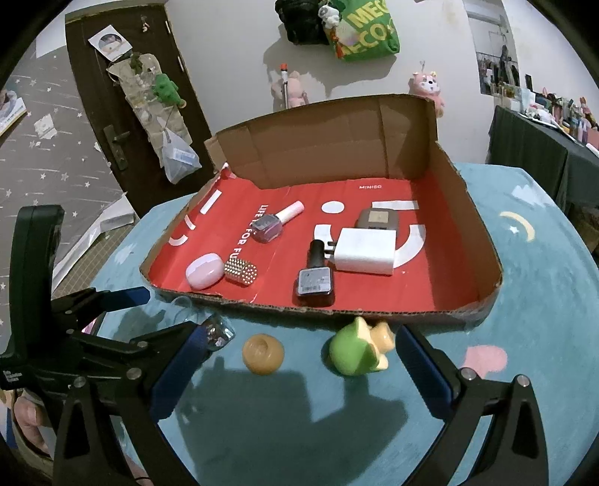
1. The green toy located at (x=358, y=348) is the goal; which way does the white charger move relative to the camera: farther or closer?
Closer
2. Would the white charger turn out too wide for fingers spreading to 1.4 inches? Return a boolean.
True
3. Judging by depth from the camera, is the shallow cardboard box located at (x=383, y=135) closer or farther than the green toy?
Farther
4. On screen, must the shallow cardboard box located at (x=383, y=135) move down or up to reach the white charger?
Down
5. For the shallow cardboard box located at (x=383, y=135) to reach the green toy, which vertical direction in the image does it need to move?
Down
